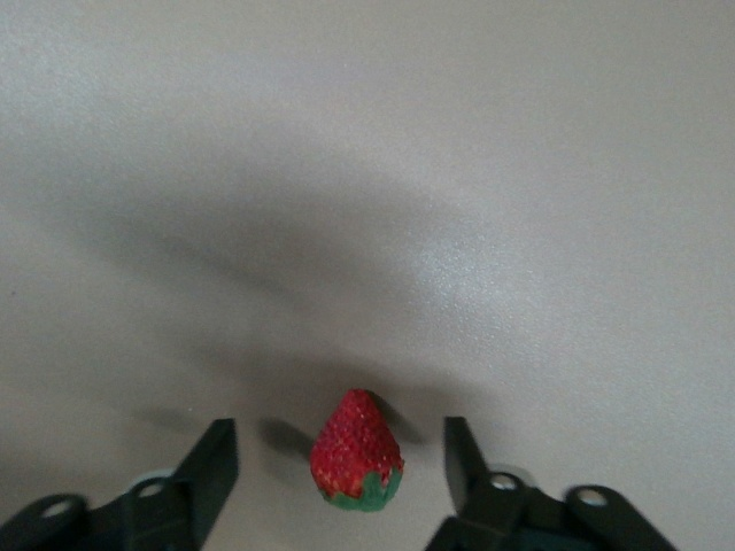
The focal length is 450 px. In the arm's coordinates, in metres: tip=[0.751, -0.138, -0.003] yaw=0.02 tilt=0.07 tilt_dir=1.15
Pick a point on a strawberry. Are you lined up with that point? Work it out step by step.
Strawberry: at (356, 452)
Going straight down, the gripper lands at: (341, 438)
Offset right in the picture ≈ 0.005 m
Offset up in the picture ≈ 0.004 m
Picture right, in the arm's axes = (cos(yaw), sin(yaw)) = (cos(0.02), sin(0.02)) = (1.000, 0.020)
Picture up, in the arm's axes = (-sin(yaw), cos(yaw)) = (-0.020, 1.000)
Move = offset right × picture right + offset up × picture up = 0.005 × (1.000, 0.020) + 0.004 × (-0.020, 1.000) = (0.005, 0.004) m
Target = tip + move = (0.751, -0.138) + (0.005, 0.004) = (0.756, -0.134) m
Distance to move = √(0.005² + 0.004²) = 0.006 m
Lined up (within 0.02 m)? 0.006 < 0.02, so yes
